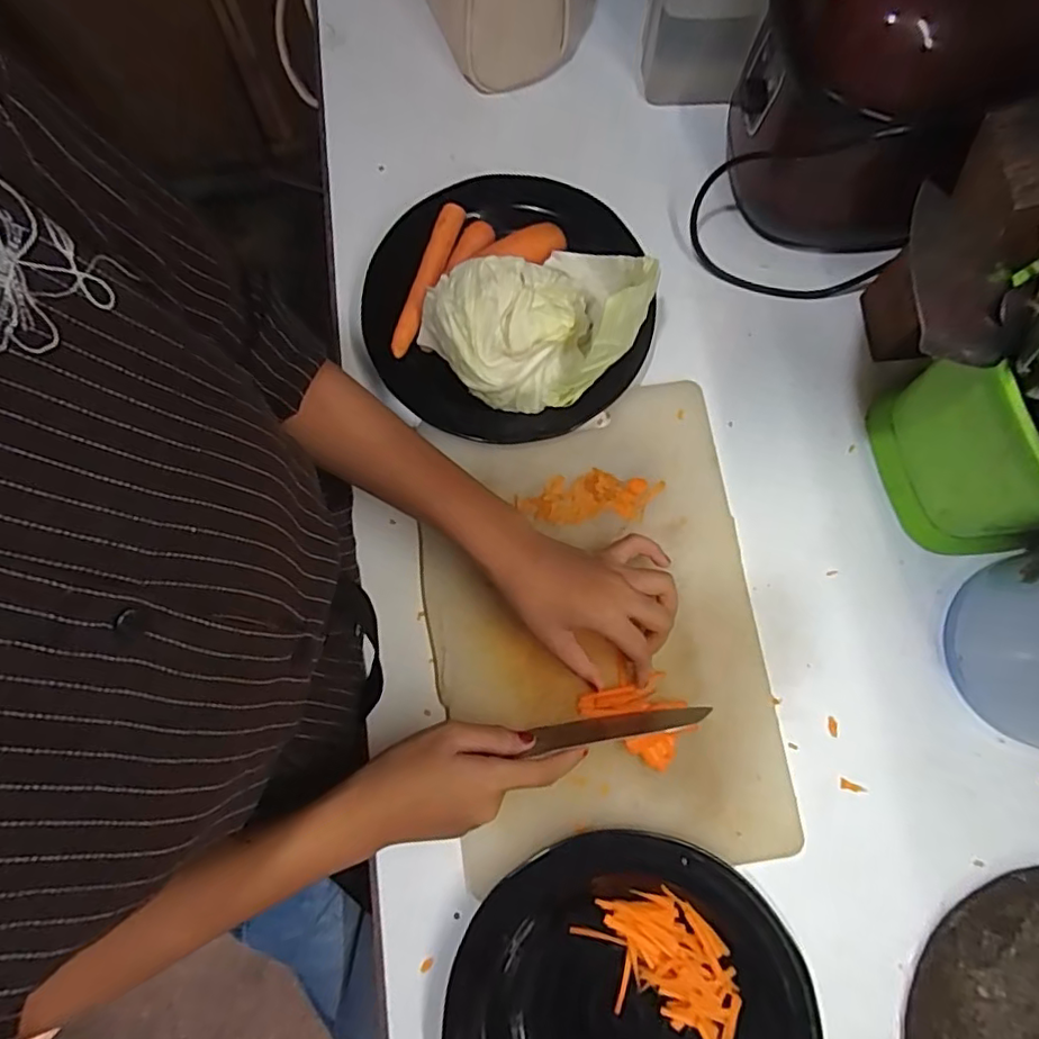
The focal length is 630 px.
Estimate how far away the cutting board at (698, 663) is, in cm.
46.3
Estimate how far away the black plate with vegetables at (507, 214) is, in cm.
47.8
